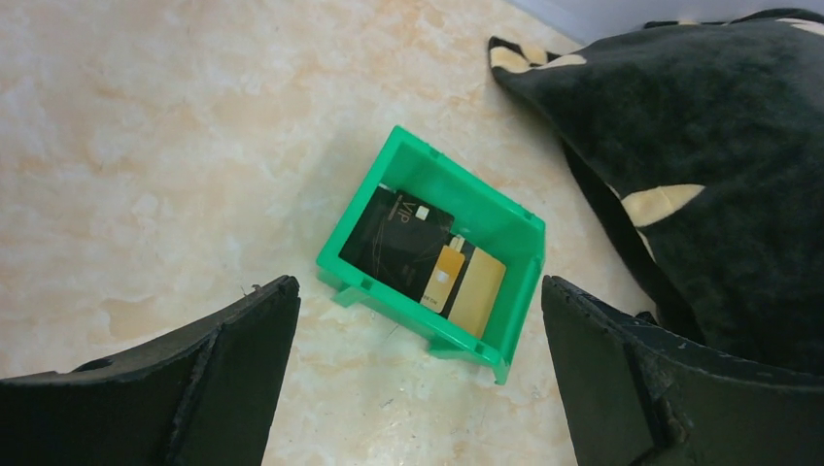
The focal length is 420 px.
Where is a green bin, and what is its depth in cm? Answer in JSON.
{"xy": [413, 169], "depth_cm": 32.8}
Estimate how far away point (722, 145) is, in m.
0.353
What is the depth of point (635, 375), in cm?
8.5
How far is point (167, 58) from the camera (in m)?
0.335
